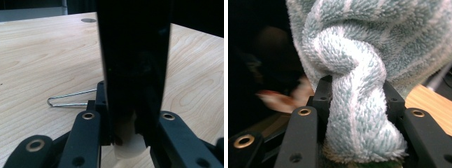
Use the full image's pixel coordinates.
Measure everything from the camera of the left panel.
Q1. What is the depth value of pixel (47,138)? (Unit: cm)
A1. 6.2

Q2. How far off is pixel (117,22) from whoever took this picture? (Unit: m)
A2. 0.041

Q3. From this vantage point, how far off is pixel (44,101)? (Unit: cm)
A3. 17.9

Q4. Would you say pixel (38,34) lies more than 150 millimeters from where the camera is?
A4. Yep.

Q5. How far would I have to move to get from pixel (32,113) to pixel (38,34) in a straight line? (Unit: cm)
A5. 24.7

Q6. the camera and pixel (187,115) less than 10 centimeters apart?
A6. Nope.

